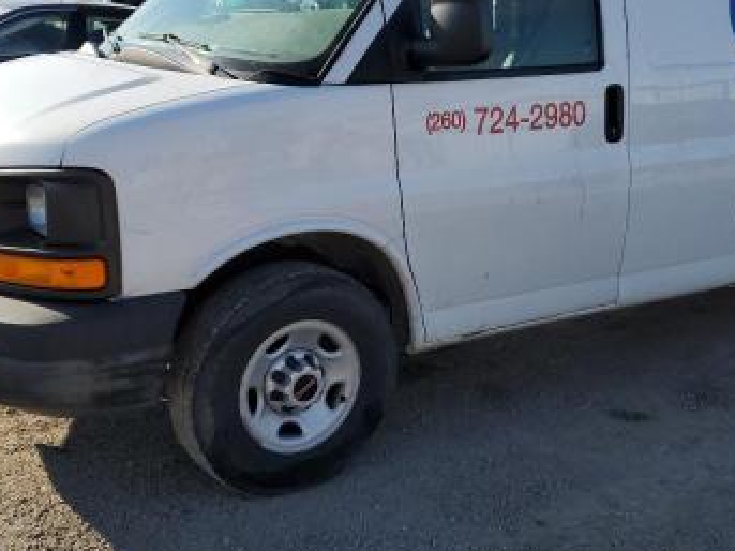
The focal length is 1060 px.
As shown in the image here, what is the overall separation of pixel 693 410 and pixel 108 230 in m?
2.79

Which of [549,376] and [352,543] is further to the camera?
[549,376]

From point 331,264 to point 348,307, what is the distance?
11.1 inches

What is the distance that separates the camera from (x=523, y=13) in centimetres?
418

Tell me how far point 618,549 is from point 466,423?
115cm

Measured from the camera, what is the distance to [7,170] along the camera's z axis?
3488 mm

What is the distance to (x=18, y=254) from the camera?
349 cm

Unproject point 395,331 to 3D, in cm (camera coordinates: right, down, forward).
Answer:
(11, 22, 419)

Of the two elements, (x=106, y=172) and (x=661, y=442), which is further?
(x=661, y=442)

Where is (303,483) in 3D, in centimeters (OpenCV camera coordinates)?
(-23, 76, 398)

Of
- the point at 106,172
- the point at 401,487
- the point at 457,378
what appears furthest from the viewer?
the point at 457,378

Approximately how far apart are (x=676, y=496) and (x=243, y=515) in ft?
5.26

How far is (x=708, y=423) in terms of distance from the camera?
15.3 feet

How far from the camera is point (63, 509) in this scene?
12.8 feet

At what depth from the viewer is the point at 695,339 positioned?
5770 millimetres

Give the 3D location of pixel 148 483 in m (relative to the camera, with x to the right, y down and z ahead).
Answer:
(-0.81, 0.77, 4.06)

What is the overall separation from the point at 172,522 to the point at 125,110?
142 centimetres

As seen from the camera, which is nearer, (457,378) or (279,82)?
(279,82)

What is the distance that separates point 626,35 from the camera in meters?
4.37

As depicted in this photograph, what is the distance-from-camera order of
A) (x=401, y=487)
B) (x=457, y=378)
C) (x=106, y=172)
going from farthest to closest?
(x=457, y=378), (x=401, y=487), (x=106, y=172)

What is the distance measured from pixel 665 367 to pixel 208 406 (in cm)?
264

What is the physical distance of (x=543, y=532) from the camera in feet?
12.2

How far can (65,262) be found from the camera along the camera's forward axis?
136 inches
